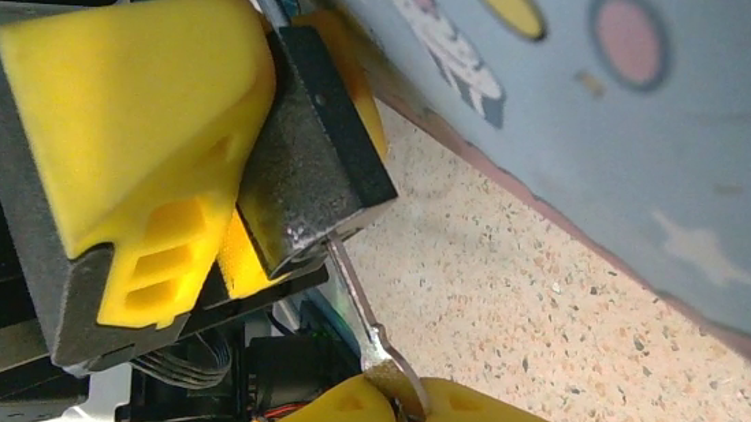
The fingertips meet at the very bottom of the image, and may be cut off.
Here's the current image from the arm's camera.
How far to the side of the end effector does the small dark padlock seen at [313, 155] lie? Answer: I'd say 14 mm to the left.
